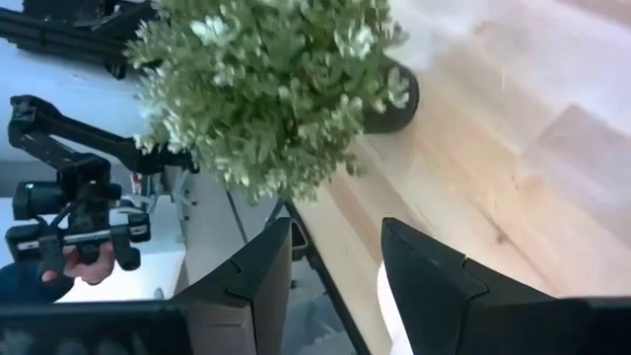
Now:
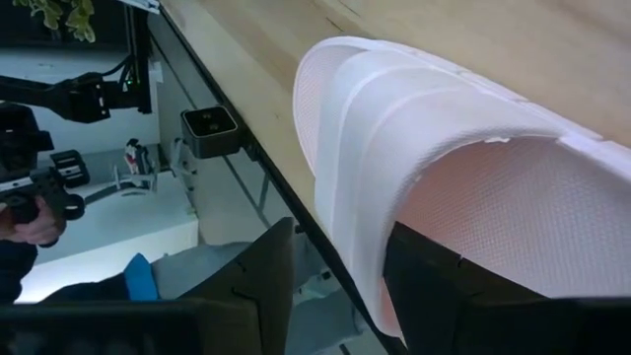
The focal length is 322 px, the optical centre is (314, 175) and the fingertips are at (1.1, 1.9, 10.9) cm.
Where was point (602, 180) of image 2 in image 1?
out of view
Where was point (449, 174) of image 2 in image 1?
out of view
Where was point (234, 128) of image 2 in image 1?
[304, 244]
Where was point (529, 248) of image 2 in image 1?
out of view
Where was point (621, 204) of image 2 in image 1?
out of view
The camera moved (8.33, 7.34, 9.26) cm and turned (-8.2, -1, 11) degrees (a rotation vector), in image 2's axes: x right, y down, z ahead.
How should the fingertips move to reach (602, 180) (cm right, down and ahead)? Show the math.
In image 1: out of view, so can't triangulate
Depth ≈ 9.9 cm
Right of the camera ≈ 9.1 cm
Down from the camera ≈ 0.2 cm
Offset = (right, down, depth) - fingertips = (9.1, 0.2, 9.9) - (1.1, 1.9, 10.9) = (8.0, -1.7, -1.0) cm
Would the fingertips close on that exact spot? no
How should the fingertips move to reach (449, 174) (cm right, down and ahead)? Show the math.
In image 1: out of view, so can't triangulate
Depth ≈ 13.1 cm
Right of the camera = (x - centre x) * depth / focal length = (449 - 314) * 13.1 / 322 = 5.5 cm
Down from the camera = (y - centre y) * depth / focal length = (174 - 175) * 13.1 / 322 = 0.0 cm
Offset = (right, down, depth) - fingertips = (5.5, 0.0, 13.1) - (1.1, 1.9, 10.9) = (4.4, -1.9, 2.2) cm
Would the fingertips close on that exact spot? no
